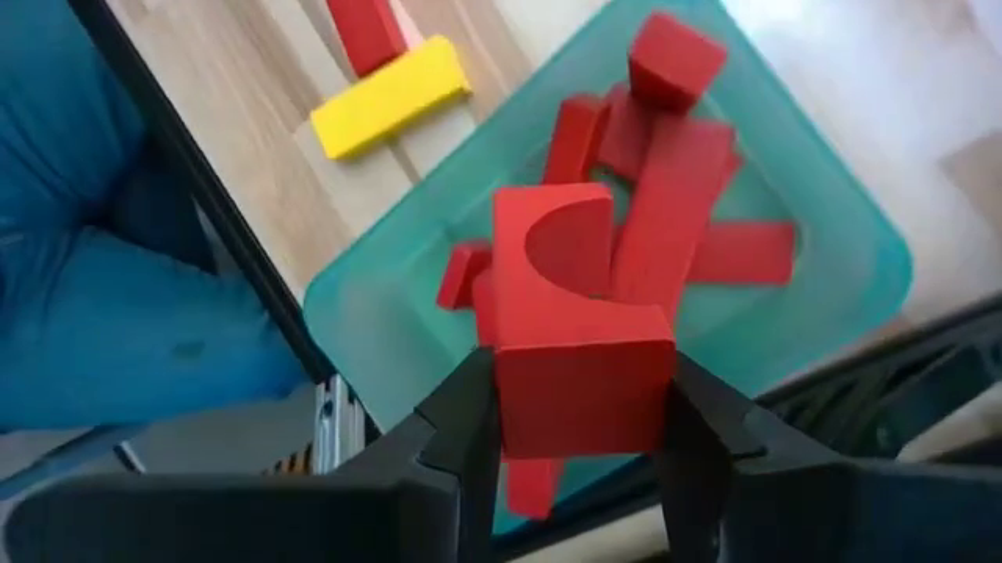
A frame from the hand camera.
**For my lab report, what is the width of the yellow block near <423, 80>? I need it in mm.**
27 millimeters

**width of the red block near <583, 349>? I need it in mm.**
28 millimeters

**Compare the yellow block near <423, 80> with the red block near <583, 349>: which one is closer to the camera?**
the red block

